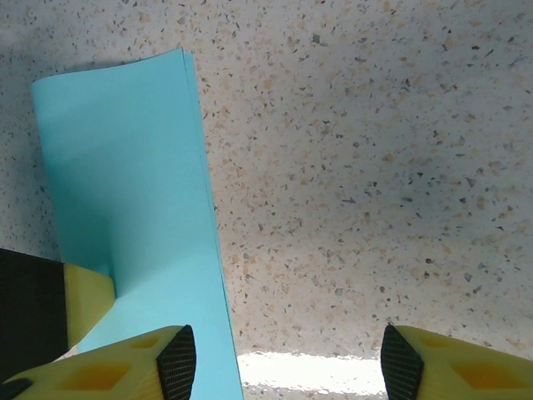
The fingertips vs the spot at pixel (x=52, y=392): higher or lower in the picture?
higher
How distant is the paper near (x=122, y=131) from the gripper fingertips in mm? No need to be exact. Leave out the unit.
152
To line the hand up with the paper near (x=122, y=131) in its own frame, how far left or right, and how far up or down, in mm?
90 to the left; 30 up
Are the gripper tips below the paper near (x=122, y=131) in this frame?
yes
